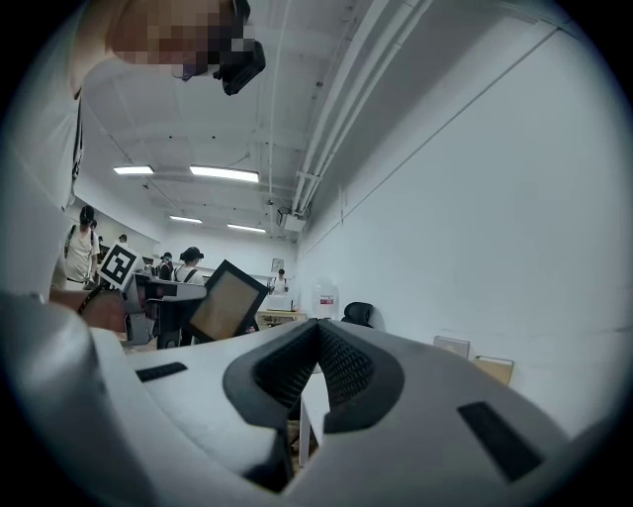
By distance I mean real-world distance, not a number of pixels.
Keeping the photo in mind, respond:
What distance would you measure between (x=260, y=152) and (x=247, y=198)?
1662 mm

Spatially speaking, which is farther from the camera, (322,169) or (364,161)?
(322,169)

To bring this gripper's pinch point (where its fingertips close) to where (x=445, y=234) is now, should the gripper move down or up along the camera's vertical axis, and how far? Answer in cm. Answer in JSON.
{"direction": "up", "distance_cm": 12.6}

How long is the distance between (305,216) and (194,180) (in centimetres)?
312.2

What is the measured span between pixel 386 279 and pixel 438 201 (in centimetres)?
62.0

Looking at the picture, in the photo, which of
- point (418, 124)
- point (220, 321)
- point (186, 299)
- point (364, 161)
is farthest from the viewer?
point (364, 161)

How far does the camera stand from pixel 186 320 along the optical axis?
20.3 cm

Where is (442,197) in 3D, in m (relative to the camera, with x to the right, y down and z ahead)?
(0.658, -0.271, 0.630)

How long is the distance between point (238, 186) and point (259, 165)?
3.092ft

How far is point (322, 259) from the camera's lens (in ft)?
8.375

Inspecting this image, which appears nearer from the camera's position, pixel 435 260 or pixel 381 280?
pixel 435 260

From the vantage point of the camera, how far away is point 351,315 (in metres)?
1.212

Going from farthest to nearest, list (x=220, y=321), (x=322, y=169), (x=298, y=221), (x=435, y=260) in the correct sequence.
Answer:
(x=298, y=221) → (x=322, y=169) → (x=435, y=260) → (x=220, y=321)

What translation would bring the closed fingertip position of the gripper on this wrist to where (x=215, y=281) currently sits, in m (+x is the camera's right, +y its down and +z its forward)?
(-0.195, 0.011, 0.150)

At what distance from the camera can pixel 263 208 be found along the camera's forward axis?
4.309m

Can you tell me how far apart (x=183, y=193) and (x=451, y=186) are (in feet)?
19.284

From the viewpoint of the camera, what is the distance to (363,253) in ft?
4.497

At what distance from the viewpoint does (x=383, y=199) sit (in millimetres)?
1154

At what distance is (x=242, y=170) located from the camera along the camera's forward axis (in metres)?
2.058

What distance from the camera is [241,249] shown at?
558.1 cm

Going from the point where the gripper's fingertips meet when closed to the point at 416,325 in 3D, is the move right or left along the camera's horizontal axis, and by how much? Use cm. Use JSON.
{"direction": "right", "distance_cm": 55.9}

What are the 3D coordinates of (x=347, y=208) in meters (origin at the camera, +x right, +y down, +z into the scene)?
(0.375, -0.509, 1.824)

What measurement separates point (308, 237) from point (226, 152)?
280.6 centimetres

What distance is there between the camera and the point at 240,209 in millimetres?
4426

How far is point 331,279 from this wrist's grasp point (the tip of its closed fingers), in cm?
199.4

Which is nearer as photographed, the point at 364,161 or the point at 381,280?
the point at 381,280

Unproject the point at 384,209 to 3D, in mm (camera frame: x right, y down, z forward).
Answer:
(538, -320, 1132)
